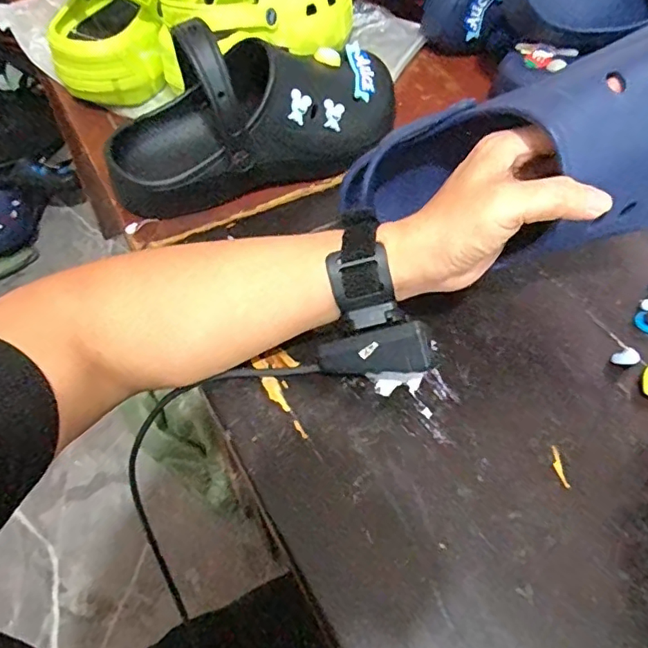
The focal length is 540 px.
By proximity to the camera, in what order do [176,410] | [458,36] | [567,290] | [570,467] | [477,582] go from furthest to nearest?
1. [176,410]
2. [458,36]
3. [567,290]
4. [570,467]
5. [477,582]

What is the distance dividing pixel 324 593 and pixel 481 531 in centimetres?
9.4

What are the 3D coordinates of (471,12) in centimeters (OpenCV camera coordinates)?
(16.6, -34.9, 56.6)

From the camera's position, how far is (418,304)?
38.9 cm

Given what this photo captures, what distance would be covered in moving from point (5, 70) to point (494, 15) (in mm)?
1757

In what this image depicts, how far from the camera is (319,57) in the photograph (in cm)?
47.9

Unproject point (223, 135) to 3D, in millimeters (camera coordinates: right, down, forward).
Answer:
(-78, -147, 408)

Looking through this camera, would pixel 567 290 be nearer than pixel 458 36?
Yes

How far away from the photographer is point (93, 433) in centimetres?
120.6

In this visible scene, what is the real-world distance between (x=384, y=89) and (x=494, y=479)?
0.361 m

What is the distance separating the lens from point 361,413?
355 millimetres

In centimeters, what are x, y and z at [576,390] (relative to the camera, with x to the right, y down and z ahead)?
(17.3, 4.5, 36.6)

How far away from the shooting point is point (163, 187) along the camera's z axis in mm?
426

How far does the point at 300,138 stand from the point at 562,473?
0.321 meters

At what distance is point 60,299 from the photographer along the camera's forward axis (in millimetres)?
322

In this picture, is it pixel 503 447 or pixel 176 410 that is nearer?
pixel 503 447

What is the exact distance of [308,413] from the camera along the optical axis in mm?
355

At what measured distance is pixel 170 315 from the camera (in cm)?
32.1

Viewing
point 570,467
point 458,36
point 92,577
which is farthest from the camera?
point 92,577

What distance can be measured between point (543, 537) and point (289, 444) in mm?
156

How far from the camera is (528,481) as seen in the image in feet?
1.079

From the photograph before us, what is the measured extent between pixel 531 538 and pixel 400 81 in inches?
19.02

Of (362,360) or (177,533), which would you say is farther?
(177,533)
